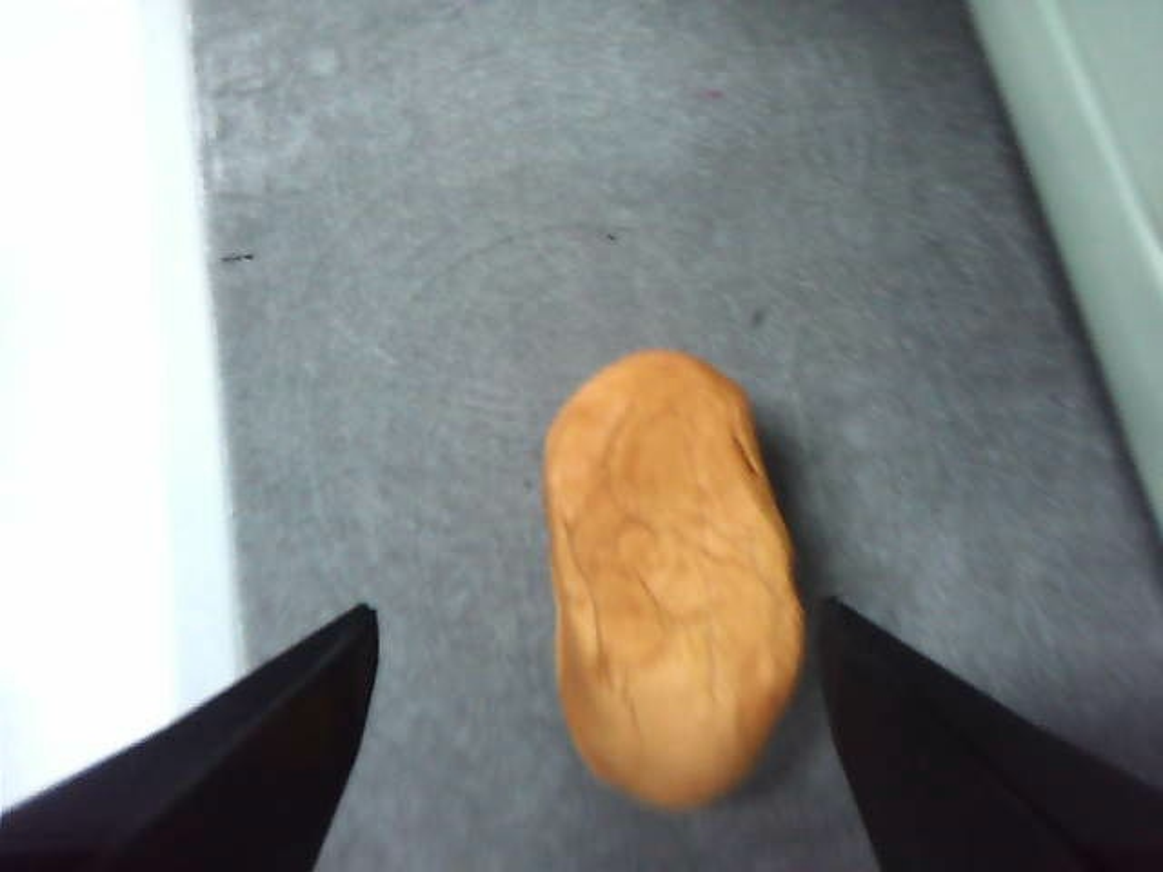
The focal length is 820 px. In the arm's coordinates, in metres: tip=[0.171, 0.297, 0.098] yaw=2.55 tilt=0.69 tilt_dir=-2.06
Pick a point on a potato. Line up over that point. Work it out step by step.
Potato: pixel (680, 616)
Where the gripper would land: (612, 644)
Offset right in the image: about 0.012 m
Offset up in the image: about 0.005 m
Image right, in the arm's axes = (cos(yaw), sin(yaw)) = (cos(2.55), sin(2.55)) = (-0.830, 0.558)
Image up, in the arm's axes = (-sin(yaw), cos(yaw)) = (-0.558, -0.830)
Move = offset right * image right + offset up * image up = 0.012 * (-0.830, 0.558) + 0.005 * (-0.558, -0.830) = (-0.013, 0.003) m
Target = tip + move = (0.171, 0.297) + (-0.013, 0.003) = (0.158, 0.300) m
Length of the move = sqrt((-0.013)^2 + 0.003^2) = 0.013 m
Already lined up (within 0.02 m)? 0.013 < 0.02, so yes
